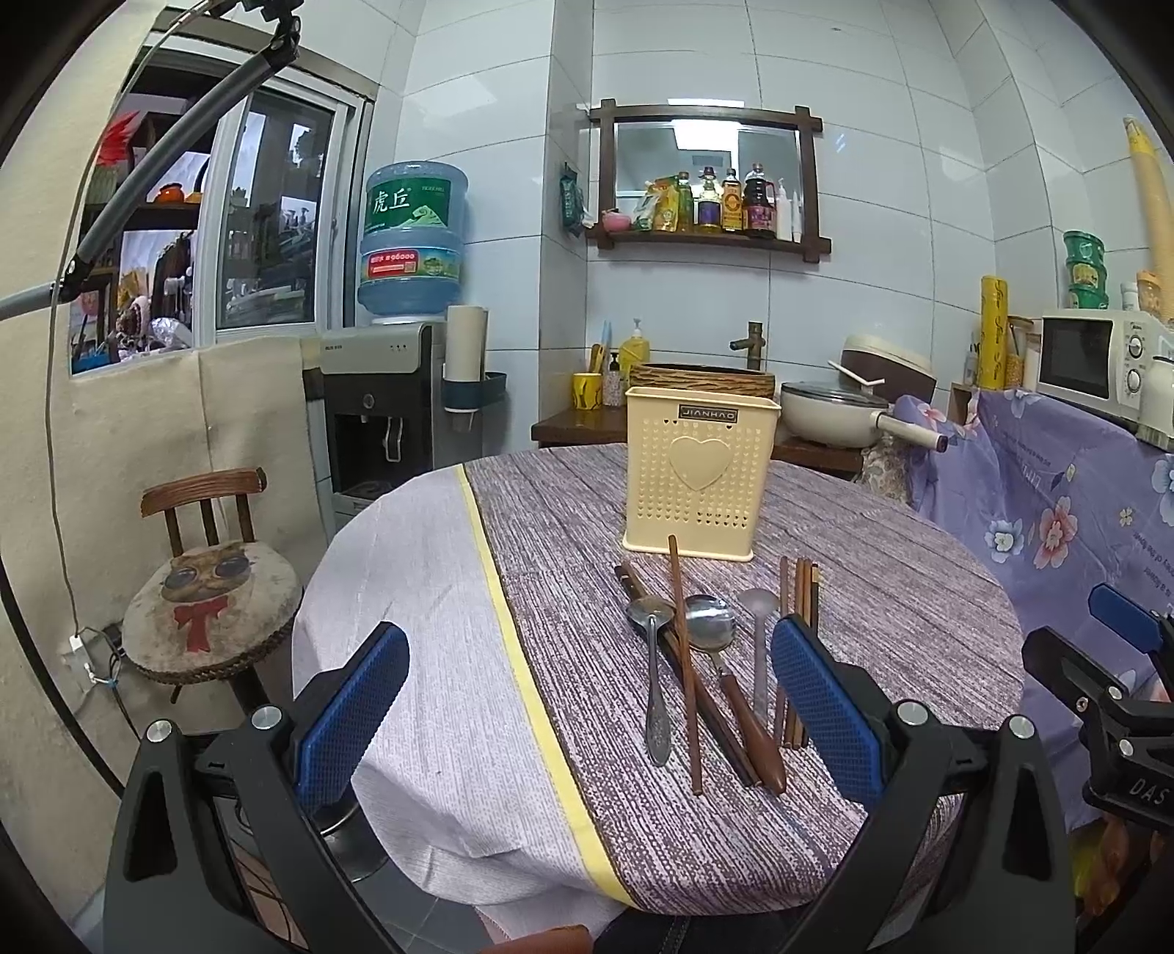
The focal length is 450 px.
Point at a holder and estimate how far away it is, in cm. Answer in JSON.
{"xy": [698, 478], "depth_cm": 40.1}
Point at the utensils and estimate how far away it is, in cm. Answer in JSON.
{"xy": [709, 625], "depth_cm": 29.4}
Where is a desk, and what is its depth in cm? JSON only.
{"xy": [918, 610], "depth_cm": 31.9}
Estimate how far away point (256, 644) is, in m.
0.418
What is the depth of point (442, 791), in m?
0.175
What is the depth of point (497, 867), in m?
0.152
